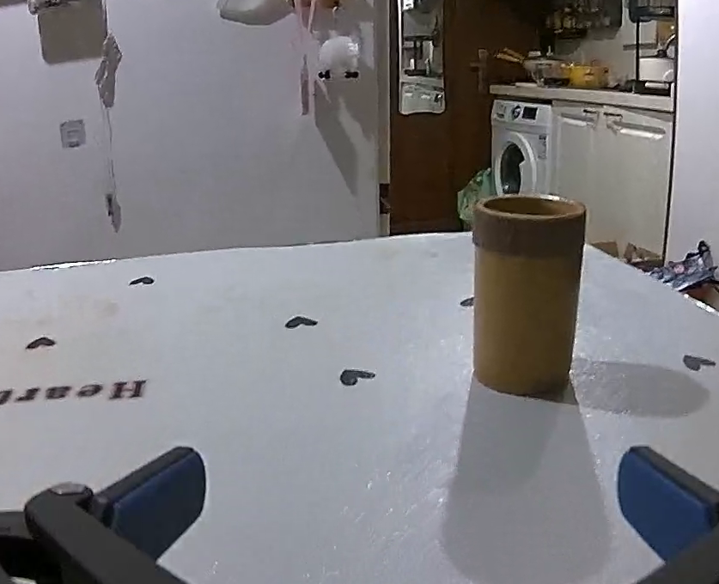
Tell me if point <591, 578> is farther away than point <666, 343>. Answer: no
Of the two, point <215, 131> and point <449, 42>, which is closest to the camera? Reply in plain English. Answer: Point <215, 131> is closer.
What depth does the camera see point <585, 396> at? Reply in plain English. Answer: About 396 mm.
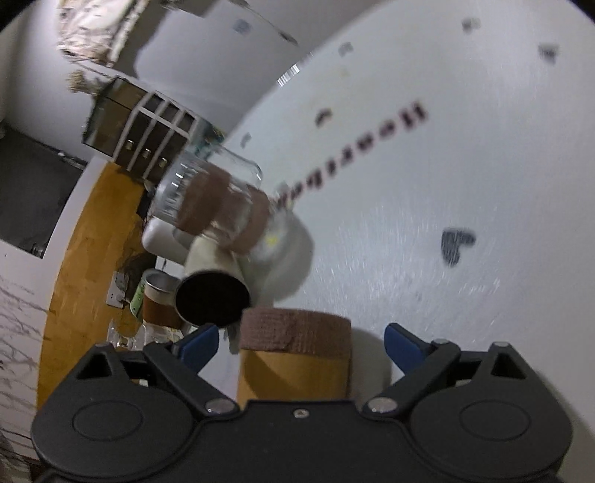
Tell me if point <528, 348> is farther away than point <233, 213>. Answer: no
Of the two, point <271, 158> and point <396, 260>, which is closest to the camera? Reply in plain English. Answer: Point <396, 260> is closer.
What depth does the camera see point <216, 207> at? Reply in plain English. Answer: About 245 mm.
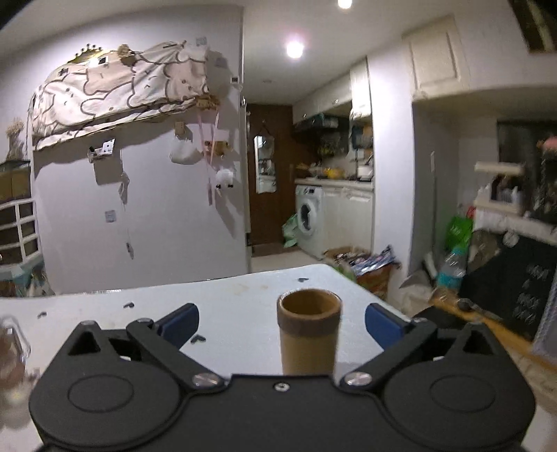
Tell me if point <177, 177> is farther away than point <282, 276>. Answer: yes
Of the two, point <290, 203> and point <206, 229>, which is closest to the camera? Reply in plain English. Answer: Point <206, 229> is closer.
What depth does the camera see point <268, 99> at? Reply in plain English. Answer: About 2987 mm.
